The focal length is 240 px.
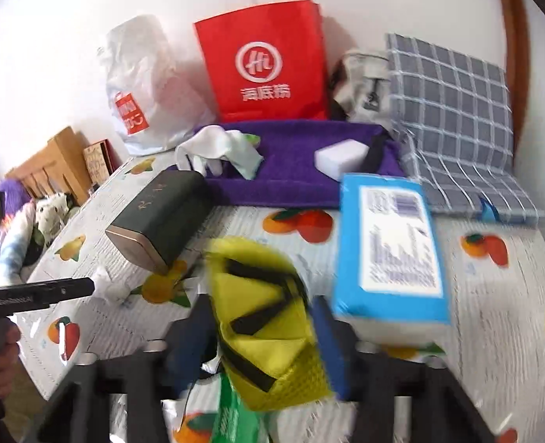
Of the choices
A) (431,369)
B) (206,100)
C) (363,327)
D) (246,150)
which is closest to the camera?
(431,369)

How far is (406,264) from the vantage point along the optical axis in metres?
0.156

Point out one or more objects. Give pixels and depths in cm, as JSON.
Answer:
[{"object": "grey bag", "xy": [362, 77], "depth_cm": 36.8}, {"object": "blue wet-wipe pack", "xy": [389, 246], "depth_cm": 16.9}, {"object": "green packet", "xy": [240, 435], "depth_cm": 12.5}, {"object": "purple towel", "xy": [287, 160], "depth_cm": 37.8}, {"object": "white sponge block", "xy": [340, 155], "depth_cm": 31.6}, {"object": "checked cloth", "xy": [452, 121], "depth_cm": 28.9}]

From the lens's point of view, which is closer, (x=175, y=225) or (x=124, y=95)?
(x=175, y=225)

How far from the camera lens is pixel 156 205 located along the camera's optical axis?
0.246m

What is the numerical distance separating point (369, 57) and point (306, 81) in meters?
0.129

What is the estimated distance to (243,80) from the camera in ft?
1.356

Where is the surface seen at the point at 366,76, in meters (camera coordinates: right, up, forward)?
(0.173, 0.267, 0.360)

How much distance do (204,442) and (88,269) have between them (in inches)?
11.32

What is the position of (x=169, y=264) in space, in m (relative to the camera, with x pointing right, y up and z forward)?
(-0.117, -0.048, 0.254)

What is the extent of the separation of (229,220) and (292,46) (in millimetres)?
326

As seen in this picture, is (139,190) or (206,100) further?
(206,100)

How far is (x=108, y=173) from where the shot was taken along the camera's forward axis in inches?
29.92

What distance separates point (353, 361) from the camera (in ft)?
0.220

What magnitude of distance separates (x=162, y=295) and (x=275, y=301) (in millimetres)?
177

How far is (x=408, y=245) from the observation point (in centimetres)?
16.6

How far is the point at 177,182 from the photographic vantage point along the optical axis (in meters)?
0.273

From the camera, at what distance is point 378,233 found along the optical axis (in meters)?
0.180
